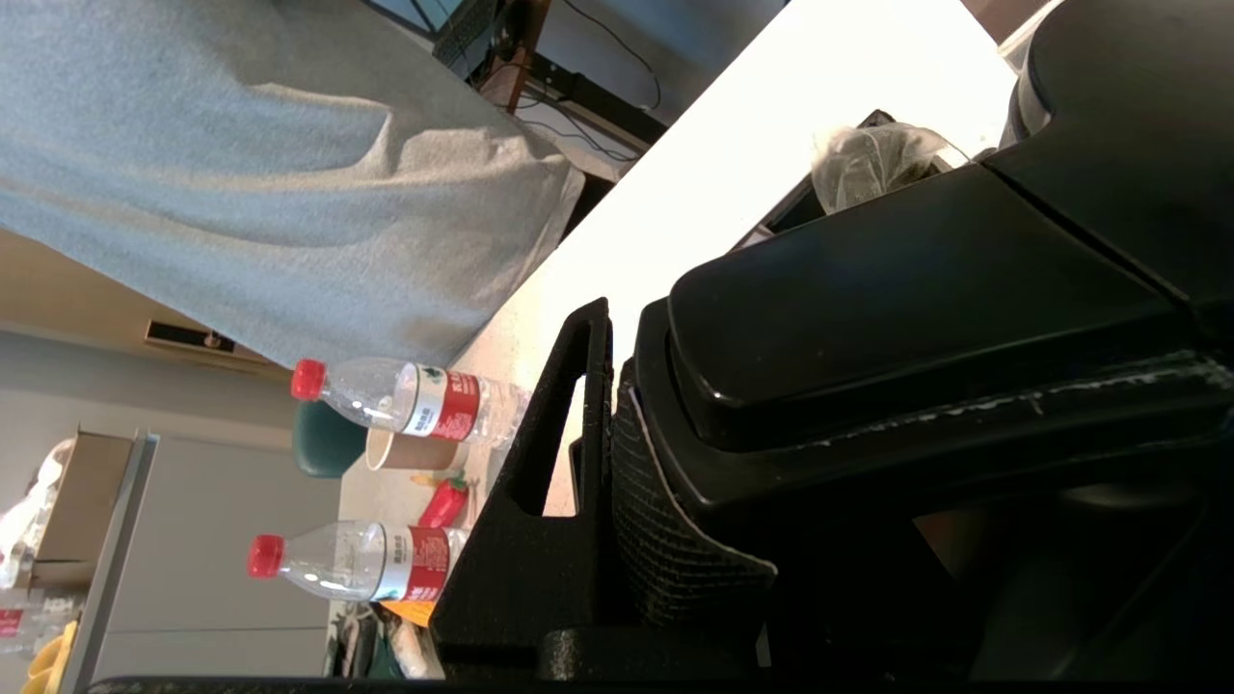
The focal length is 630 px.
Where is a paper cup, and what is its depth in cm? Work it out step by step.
Position in the image: (396, 451)
Edges: (366, 449), (466, 453)
Size in the image = √((466 - 366)² + (453 - 449)²) = 100 px
True size ≈ 11.1 cm
Depth = focal length × true size / size in the image = 630 × 11.1 / 100 = 69.9 cm
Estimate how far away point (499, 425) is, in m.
0.582
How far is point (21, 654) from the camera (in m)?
1.566
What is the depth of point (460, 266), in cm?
71.8
